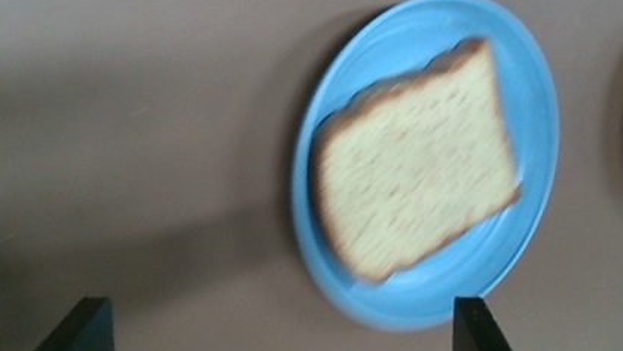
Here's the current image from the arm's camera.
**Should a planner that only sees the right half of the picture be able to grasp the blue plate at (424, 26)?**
Yes

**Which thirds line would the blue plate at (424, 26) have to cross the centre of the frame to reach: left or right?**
Left

